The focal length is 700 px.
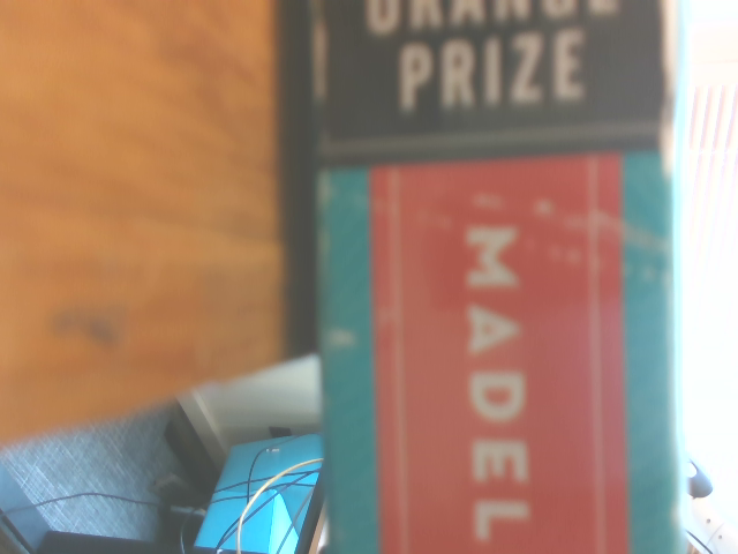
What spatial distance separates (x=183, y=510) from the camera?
2251 millimetres

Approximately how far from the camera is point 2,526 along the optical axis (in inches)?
57.76

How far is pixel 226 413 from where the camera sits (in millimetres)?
2330

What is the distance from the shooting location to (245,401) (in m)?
2.273

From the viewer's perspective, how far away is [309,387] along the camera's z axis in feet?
7.068

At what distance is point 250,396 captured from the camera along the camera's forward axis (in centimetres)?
225.5
